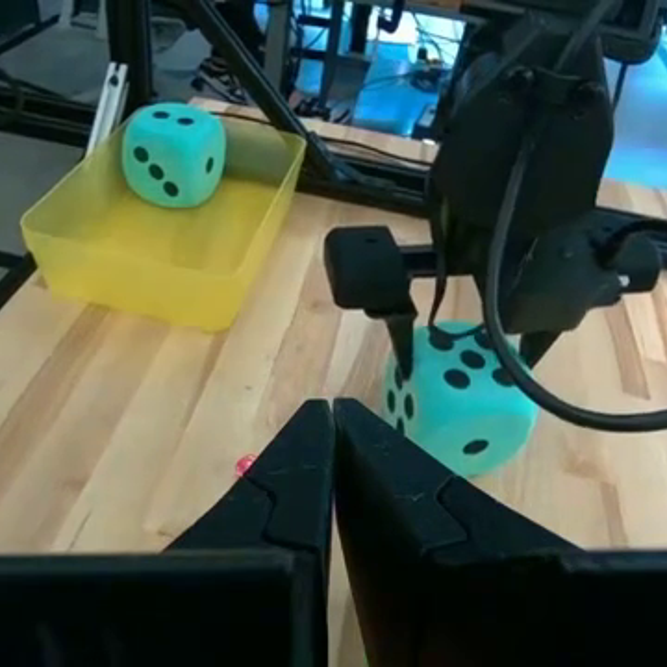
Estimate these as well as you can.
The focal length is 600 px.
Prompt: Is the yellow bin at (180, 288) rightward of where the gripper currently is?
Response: No.

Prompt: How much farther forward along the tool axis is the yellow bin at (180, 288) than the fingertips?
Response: 35.7 centimetres.

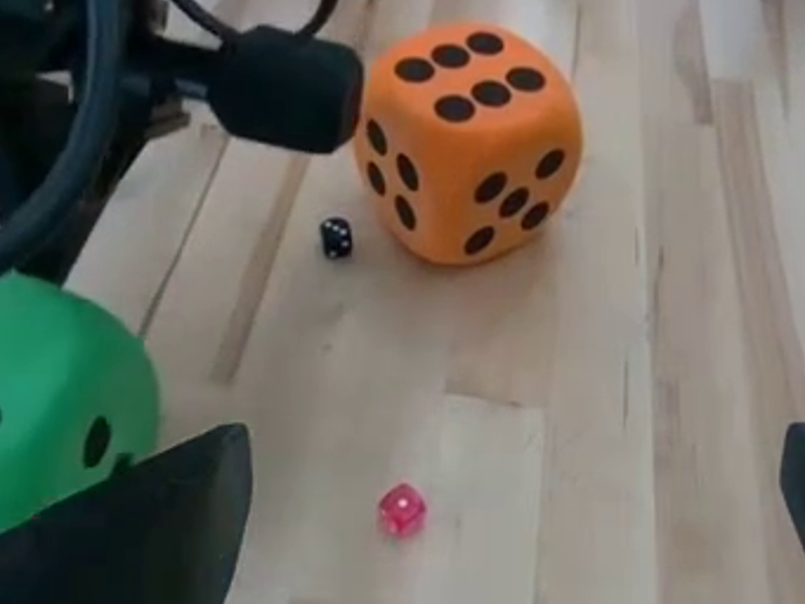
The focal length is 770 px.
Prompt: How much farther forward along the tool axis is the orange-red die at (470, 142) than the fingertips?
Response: 21.4 centimetres.

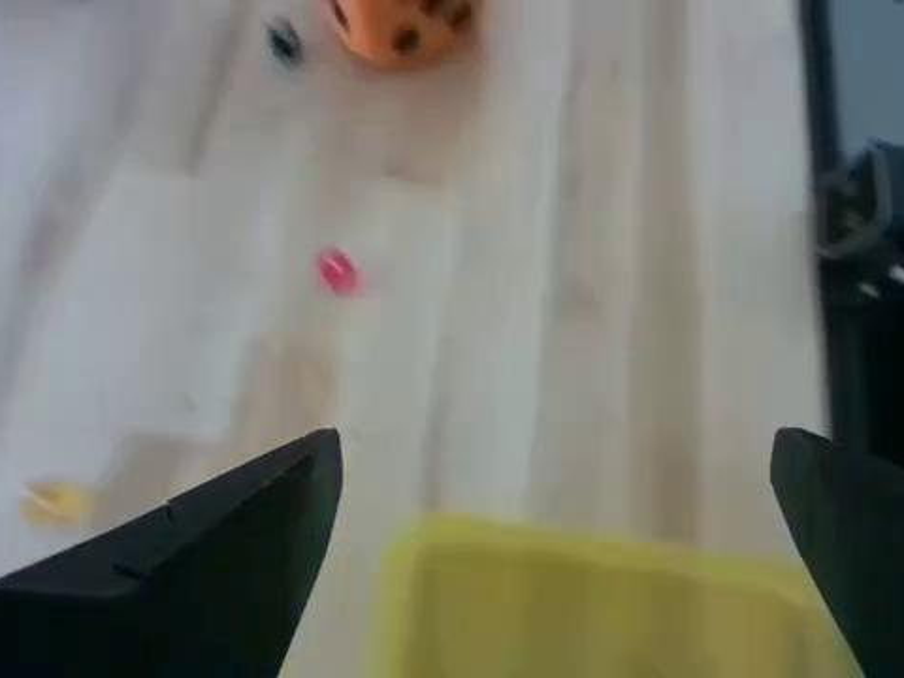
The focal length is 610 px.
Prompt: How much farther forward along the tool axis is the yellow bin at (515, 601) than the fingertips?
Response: 10.6 centimetres.

